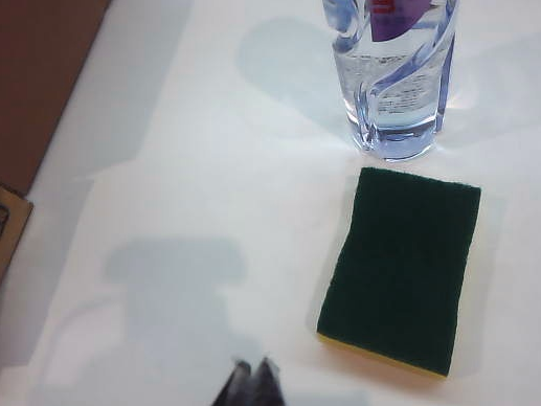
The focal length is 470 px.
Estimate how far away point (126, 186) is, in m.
0.345
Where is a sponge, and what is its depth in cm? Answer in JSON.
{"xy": [402, 267], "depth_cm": 25.7}
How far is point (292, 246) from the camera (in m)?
0.302
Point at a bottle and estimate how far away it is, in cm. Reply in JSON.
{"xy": [391, 48], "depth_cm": 20.9}
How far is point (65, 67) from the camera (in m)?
0.380
